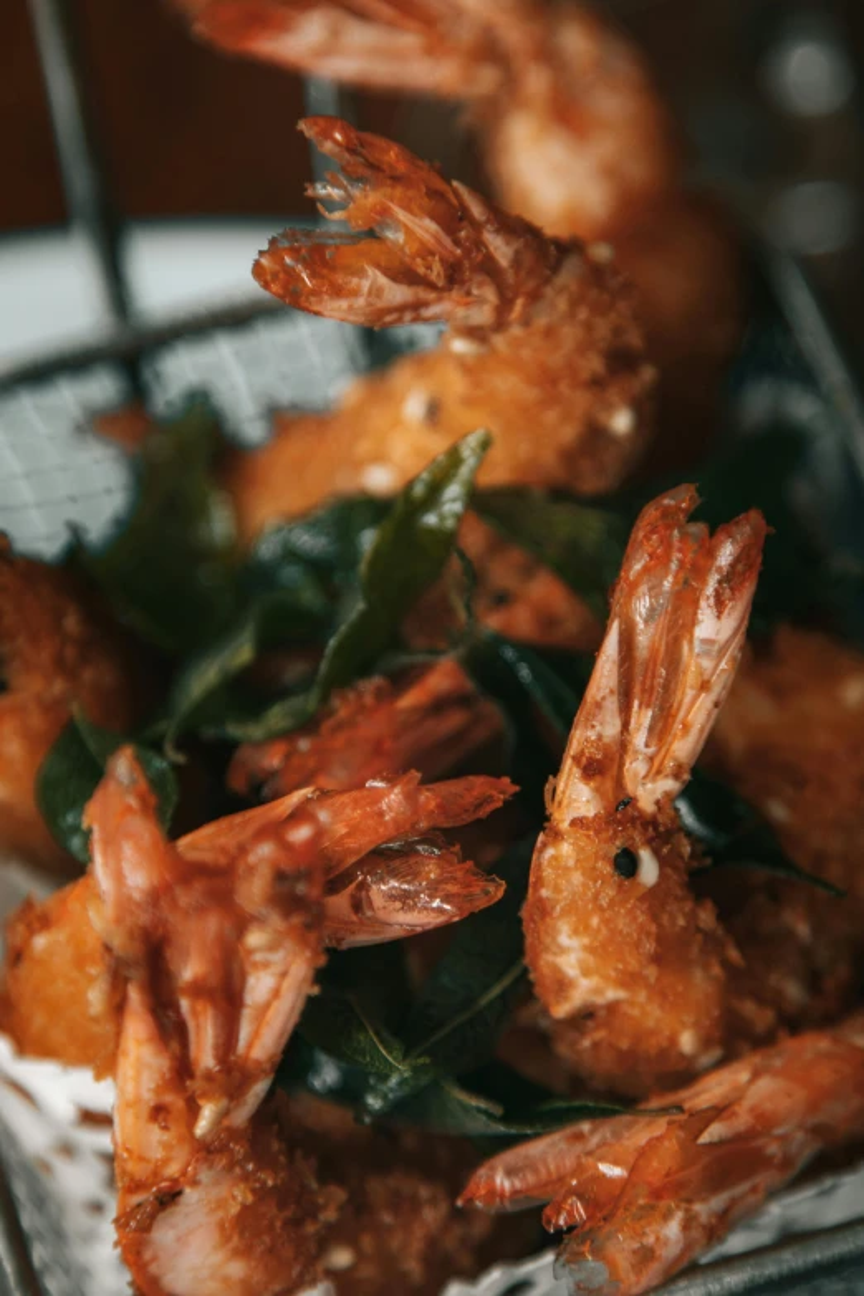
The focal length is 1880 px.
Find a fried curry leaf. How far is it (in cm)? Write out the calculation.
Position in the image: (374, 581)
Edge pixels: (255, 740), (484, 432)
Size in the image = √((484 − 255)² + (740 − 432)²) = 384 px
True size ≈ 5.1 cm
Distance = focal length × true size ÷ size in the image = 1880 × 5.1 ÷ 384 = 25.0 cm
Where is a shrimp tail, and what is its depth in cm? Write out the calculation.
Position in the image: (661, 657)
Edge pixels: (591, 813), (694, 489)
Size in the image = √((694 − 591)² + (813 − 489)²) = 340 px
True size ≈ 3.6 cm
Distance = focal length × true size ÷ size in the image = 1880 × 3.6 ÷ 340 = 19.9 cm
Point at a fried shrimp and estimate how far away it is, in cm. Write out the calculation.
Position in the image: (628, 820)
Edge pixels: (608, 1088), (682, 487)
Size in the image = √((682 − 608)² + (1088 − 487)²) = 606 px
True size ≈ 6.7 cm
Distance = focal length × true size ÷ size in the image = 1880 × 6.7 ÷ 606 = 20.8 cm
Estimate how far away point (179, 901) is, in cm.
19.0
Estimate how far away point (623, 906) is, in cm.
21.4
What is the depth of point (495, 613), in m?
0.270
